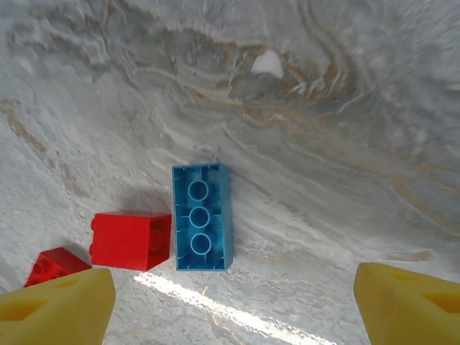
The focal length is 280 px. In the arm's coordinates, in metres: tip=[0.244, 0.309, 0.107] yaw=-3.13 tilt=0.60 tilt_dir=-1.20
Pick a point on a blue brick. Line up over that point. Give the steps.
Blue brick: at (202, 216)
Spot straight below the gripper: (266, 242)
Offset right in the image ≈ -0.037 m
Offset up in the image ≈ 0.017 m
Image right, in the arm's axes = (cos(yaw), sin(yaw)) = (cos(-3.13), sin(-3.13)) = (-1.000, -0.012)
Image up, in the arm's axes = (-sin(yaw), cos(yaw)) = (0.012, -1.000)
Move = offset right × image right + offset up × image up = -0.037 × (-1.000, -0.012) + 0.017 × (0.012, -1.000) = (0.037, -0.017) m
New position = tip + move = (0.244, 0.309) + (0.037, -0.017) = (0.281, 0.292) m
Length of the move = √(0.037² + (-0.017)²) = 0.041 m
Lined up before moving (within 0.02 m)? 0.041 ≥ 0.02, so no
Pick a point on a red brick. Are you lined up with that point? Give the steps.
Red brick: at (130, 240)
Spot straight below the gripper: (266, 242)
Offset right in the image ≈ -0.077 m
Offset up in the image ≈ 0.005 m
Image right, in the arm's axes = (cos(yaw), sin(yaw)) = (cos(-3.13), sin(-3.13)) = (-1.000, -0.012)
Image up, in the arm's axes = (-sin(yaw), cos(yaw)) = (0.012, -1.000)
Move = offset right × image right + offset up × image up = -0.077 × (-1.000, -0.012) + 0.005 × (0.012, -1.000) = (0.077, -0.004) m
New position = tip + move = (0.244, 0.309) + (0.077, -0.004) = (0.321, 0.305) m
Length of the move = √(0.077² + (-0.004)²) = 0.077 m
Lined up (within 0.02 m)? 0.077 ≥ 0.02, so no
